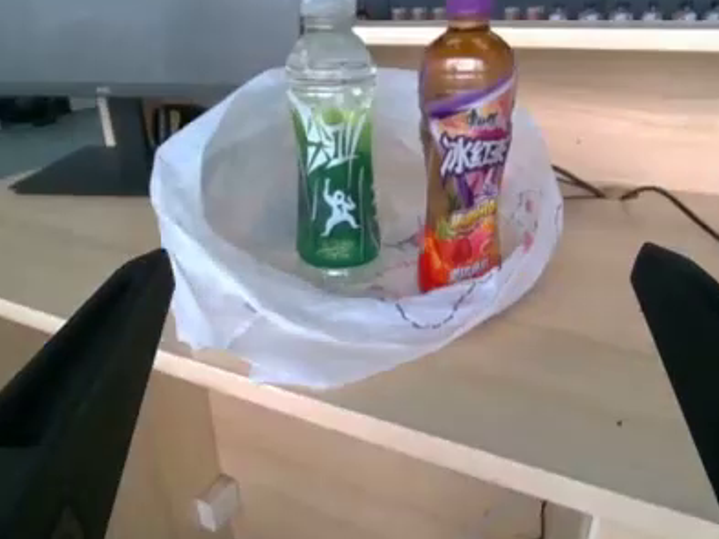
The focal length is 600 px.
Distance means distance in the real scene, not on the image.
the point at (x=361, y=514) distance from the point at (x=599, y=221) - 85.8 cm.
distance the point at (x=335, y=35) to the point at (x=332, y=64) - 2.2 cm.
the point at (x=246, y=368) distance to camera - 38.0 cm.
